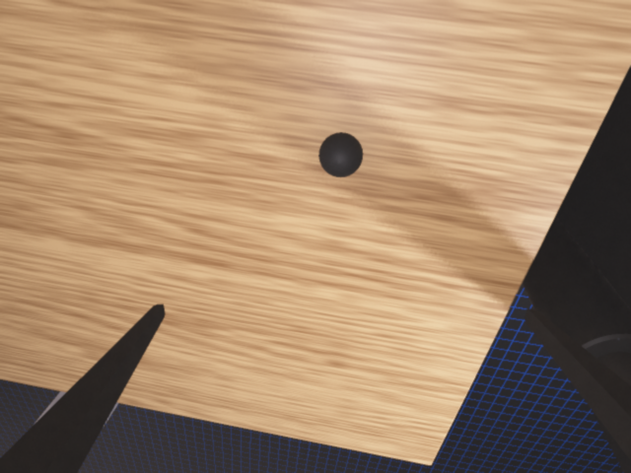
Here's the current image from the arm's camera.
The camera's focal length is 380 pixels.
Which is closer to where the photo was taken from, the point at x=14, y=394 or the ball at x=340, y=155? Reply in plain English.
Should be the ball at x=340, y=155.

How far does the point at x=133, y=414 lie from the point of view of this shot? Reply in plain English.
About 1.772m.

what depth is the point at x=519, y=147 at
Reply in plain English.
Roughly 0.319m.

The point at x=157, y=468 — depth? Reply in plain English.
The point at x=157, y=468 sits about 2.016m away.

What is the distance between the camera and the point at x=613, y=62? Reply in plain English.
The depth is 0.279m.

